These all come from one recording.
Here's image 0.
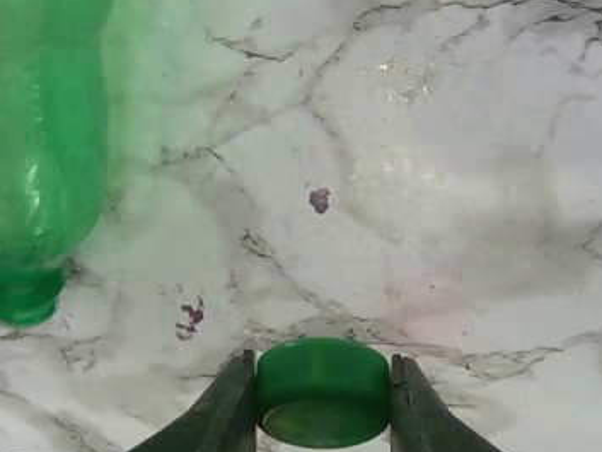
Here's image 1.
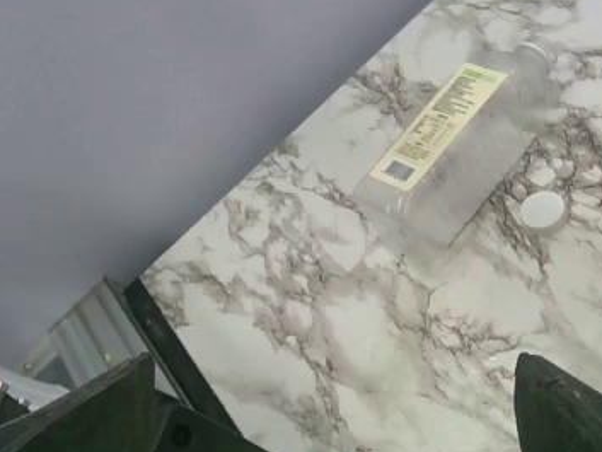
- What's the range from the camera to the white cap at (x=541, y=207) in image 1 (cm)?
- Approx. 56.9 cm
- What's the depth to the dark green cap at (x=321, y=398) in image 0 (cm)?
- Approx. 12.9 cm
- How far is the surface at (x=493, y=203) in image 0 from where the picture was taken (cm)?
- Approx. 21.3 cm
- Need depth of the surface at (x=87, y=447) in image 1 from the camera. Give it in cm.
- Approx. 11.2 cm
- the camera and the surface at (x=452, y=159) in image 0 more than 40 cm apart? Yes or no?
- No
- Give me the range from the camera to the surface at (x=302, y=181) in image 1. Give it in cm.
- Approx. 74.9 cm
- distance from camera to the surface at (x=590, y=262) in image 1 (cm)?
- Approx. 52.8 cm
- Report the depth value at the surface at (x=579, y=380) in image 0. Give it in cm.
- Approx. 22.5 cm
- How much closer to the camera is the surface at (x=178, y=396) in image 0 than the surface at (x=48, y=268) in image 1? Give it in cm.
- 47.3 cm
